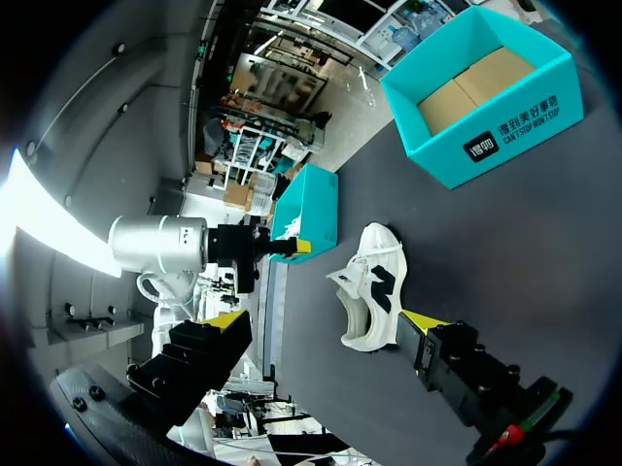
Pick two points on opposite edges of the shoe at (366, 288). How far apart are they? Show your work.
True size ≈ 14.4 cm
Opposite edges: (336, 295), (403, 280)
Size in the image = sqrt((403 - 336)^2 + (295 - 280)^2) = 69 px
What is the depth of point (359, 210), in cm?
61.4
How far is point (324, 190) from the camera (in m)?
0.72
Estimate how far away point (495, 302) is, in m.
0.23
